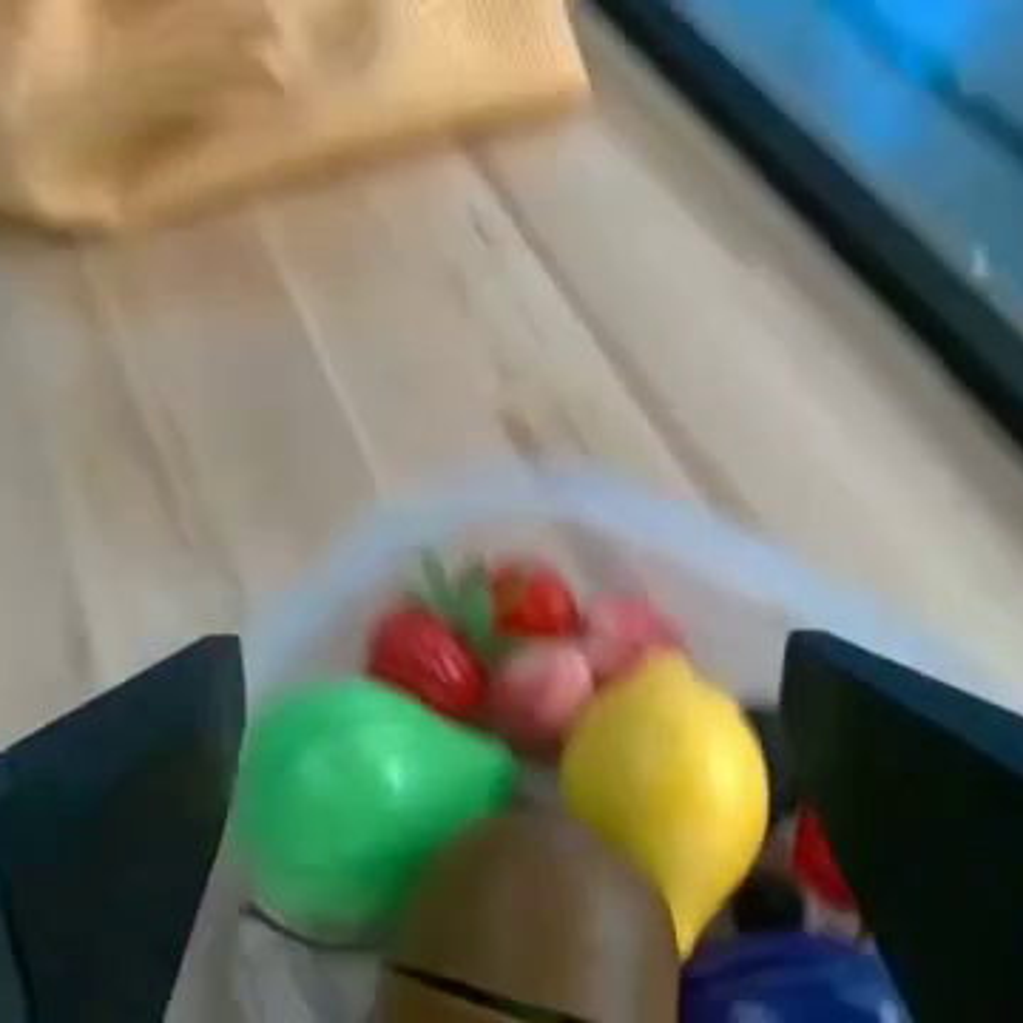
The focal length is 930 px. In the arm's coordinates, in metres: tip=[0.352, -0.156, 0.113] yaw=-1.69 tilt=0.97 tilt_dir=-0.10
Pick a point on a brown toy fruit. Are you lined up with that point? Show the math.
Brown toy fruit: at (538, 922)
Spot straight below the gripper: (512, 832)
Error right in the picture ≈ 0.003 m
Error up in the picture ≈ -0.015 m
Picture right, in the arm's axes = (cos(yaw), sin(yaw)) = (cos(-1.69), sin(-1.69)) = (-0.119, -0.993)
Picture up, in the arm's axes = (-sin(yaw), cos(yaw)) = (0.993, -0.119)
Move = error right * picture right + error up * picture up = 0.003 * (-0.119, -0.993) + (-0.015) * (0.993, -0.119) = (-0.015, -0.001) m
Goal = tip + move = (0.352, -0.156) + (-0.015, -0.001) = (0.337, -0.157) m
Length of the move = sqrt((-0.015)^2 + (-0.001)^2) = 0.015 m
Lined up (within 0.02 m)? 0.015 < 0.02, so yes
